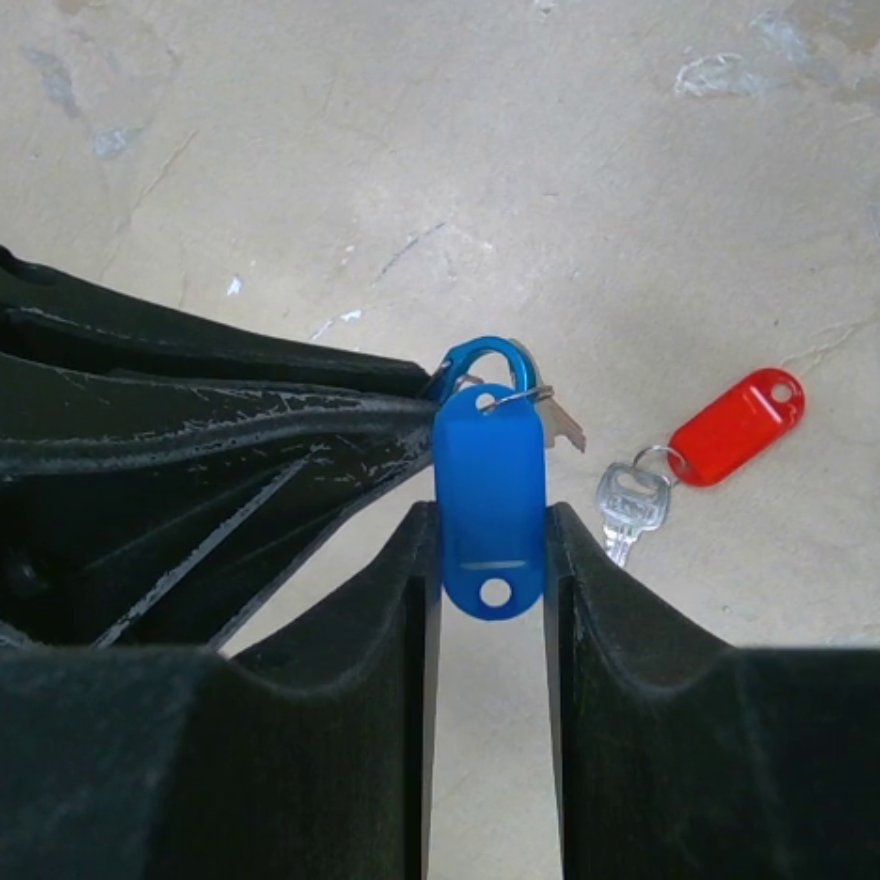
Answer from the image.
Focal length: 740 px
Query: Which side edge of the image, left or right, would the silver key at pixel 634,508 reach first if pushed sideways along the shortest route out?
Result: Right.
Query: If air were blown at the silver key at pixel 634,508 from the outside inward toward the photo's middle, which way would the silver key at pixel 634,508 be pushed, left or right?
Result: Left.
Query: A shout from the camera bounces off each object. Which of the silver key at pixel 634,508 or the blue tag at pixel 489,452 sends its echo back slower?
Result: The silver key.
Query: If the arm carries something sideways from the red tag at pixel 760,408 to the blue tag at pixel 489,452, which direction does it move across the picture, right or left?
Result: Left.
